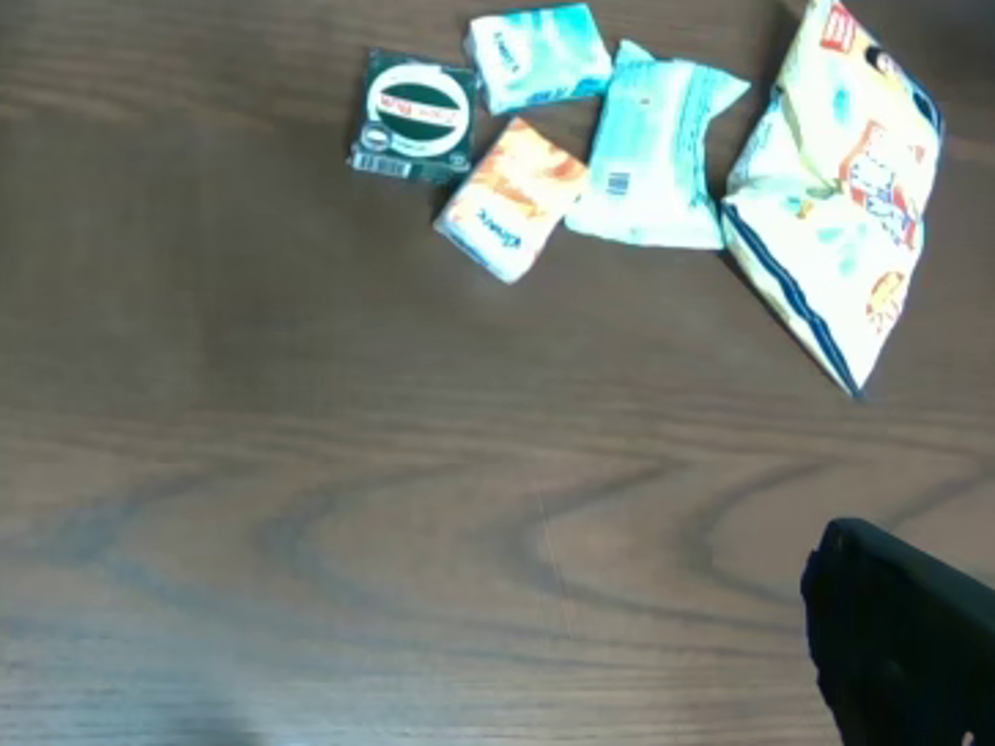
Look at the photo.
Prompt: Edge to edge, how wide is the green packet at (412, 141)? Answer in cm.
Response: Approximately 5.7 cm.

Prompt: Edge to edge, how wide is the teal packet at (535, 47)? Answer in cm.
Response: Approximately 7.3 cm.

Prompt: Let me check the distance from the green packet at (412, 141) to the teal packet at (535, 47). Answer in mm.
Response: Estimated: 91 mm.

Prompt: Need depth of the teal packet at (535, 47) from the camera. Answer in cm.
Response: The depth is 49.6 cm.

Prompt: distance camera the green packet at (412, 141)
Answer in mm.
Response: Approximately 474 mm.

